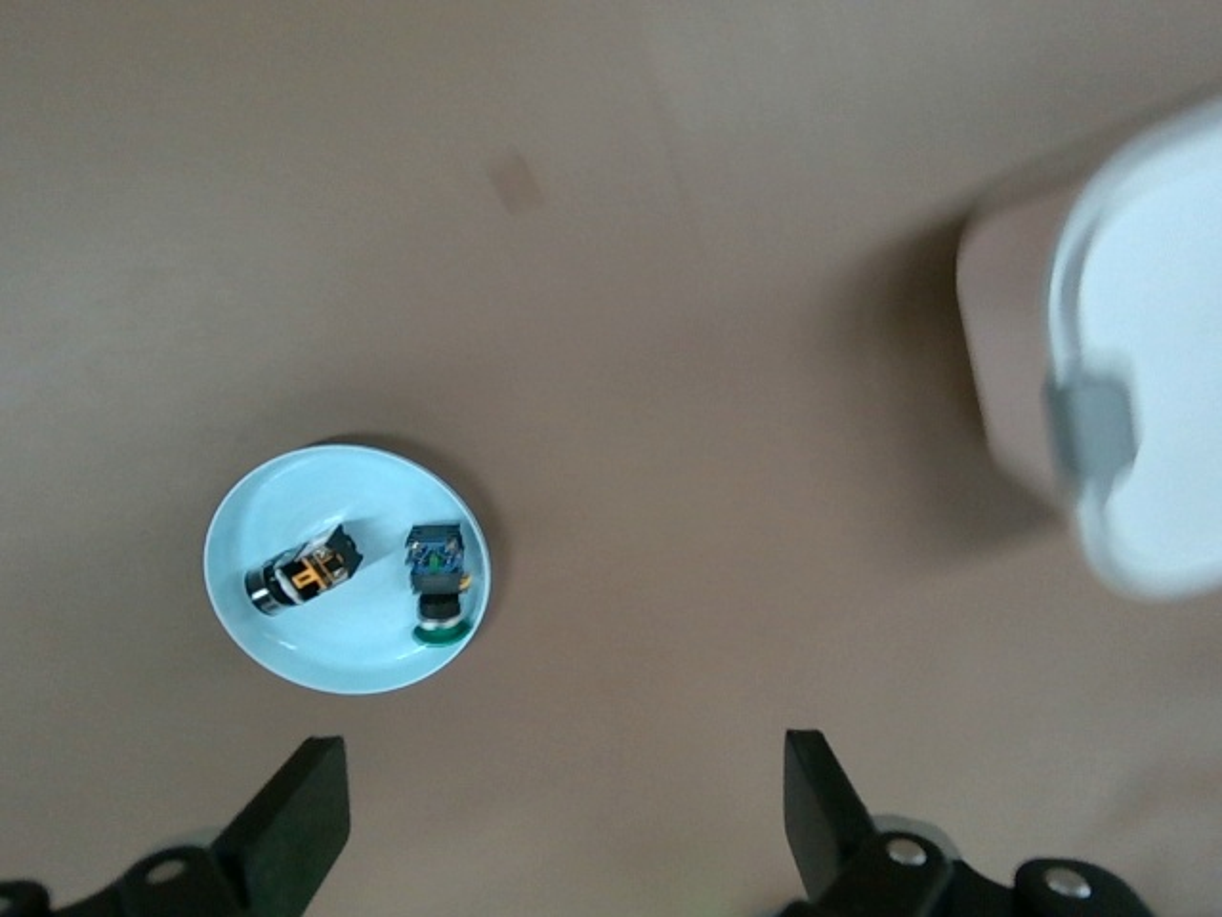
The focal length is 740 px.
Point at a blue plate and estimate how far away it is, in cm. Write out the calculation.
Pixel: (346, 640)
Edge pixels: (205, 569), (489, 569)
Size in pixels = 489 - 205 = 284 px
Real size ≈ 18.9 cm
Distance from the camera = focal length · real size / size in pixels = 740 · 18.9 / 284 = 49.2 cm
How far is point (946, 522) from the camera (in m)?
0.552
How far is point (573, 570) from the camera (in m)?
0.535
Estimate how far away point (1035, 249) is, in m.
0.365
